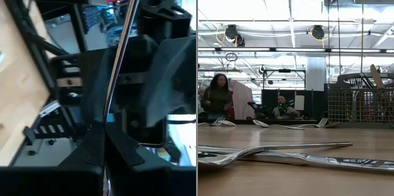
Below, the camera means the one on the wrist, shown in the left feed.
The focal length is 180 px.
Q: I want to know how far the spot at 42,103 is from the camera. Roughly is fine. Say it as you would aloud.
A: Sixty-two centimetres.
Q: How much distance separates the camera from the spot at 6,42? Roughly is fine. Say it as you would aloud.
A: Forty-seven centimetres.
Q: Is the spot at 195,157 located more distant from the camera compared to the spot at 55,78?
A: Yes.
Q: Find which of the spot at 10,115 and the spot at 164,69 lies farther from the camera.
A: The spot at 10,115.
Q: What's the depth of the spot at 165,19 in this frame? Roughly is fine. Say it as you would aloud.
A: Twenty-two centimetres.
